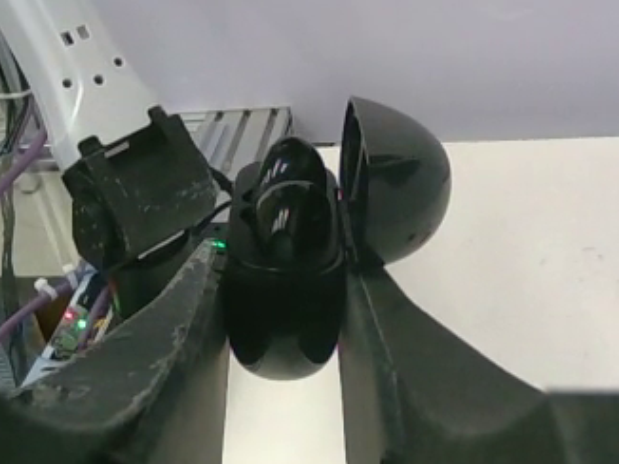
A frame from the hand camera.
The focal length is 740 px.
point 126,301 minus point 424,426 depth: 42.8 centimeters.
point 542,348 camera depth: 46.7 centimeters.
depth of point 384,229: 11.8 centimeters.
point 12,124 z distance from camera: 76.6 centimeters.
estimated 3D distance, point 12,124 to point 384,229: 73.4 centimeters.
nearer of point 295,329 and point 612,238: Point 295,329.
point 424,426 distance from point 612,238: 52.9 centimeters.
